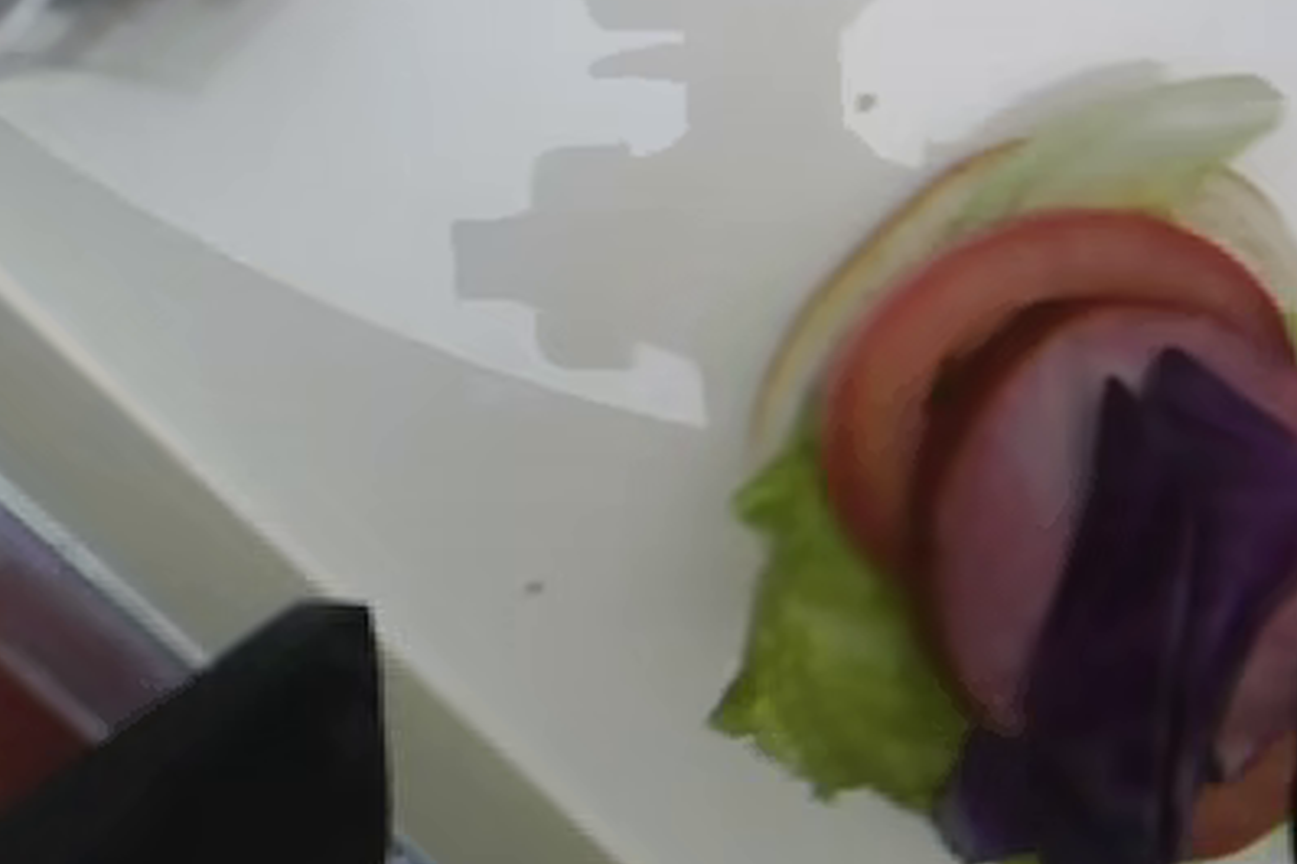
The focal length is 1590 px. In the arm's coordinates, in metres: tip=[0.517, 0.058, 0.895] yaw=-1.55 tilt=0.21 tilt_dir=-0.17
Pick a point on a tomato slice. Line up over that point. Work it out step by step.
Tomato slice: pixel (910, 370)
Going straight down, the gripper lands at: (807, 456)
Error right in the image ≈ 0.012 m
Error up in the image ≈ 0.012 m
Image right, in the arm's axes = (cos(yaw), sin(yaw)) = (cos(-1.55), sin(-1.55)) = (0.021, -1.000)
Image up, in the arm's axes = (-sin(yaw), cos(yaw)) = (1.000, 0.021)
Move = error right * image right + error up * image up = 0.012 * (0.021, -1.000) + 0.012 * (1.000, 0.021) = (0.012, -0.012) m
Goal = tip + move = (0.517, 0.058) + (0.012, -0.012) = (0.529, 0.046) m
Distance to move = sqrt(0.012^2 + (-0.012)^2) = 0.017 m
Lined up before the move (within 0.02 m)? 0.017 < 0.02, so yes
